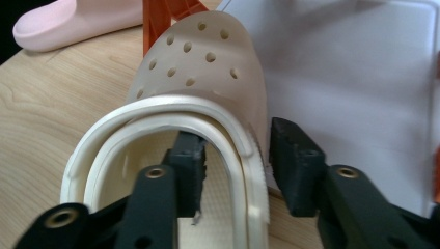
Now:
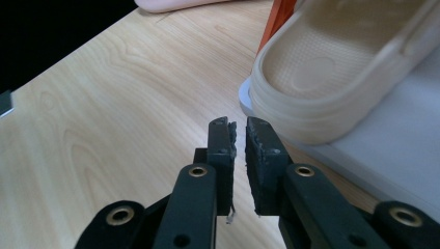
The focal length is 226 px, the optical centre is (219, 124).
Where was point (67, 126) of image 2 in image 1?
out of view
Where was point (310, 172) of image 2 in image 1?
on the gripper
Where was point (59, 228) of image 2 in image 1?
out of view
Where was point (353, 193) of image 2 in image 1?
hidden
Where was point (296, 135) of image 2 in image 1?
hidden
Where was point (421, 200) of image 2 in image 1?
hidden
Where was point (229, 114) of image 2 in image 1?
hidden
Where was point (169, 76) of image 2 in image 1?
[65, 117]
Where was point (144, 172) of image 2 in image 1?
hidden
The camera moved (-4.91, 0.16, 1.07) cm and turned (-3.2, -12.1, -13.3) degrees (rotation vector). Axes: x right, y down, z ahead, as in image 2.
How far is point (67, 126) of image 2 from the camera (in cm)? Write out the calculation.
In image 1: out of view, so can't triangulate
Depth by eye ≈ 26.1 cm
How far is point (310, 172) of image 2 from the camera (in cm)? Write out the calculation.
In image 1: it moves with the camera, so can't triangulate
Depth by eye ≈ 7.4 cm
